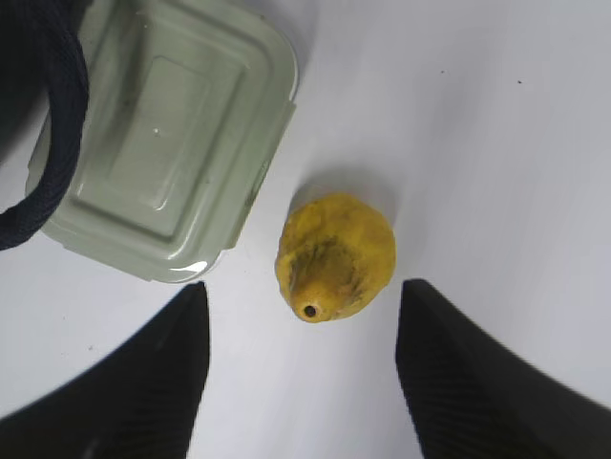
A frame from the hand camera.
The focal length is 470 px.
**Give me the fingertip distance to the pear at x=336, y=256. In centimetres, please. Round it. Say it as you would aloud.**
eleven centimetres

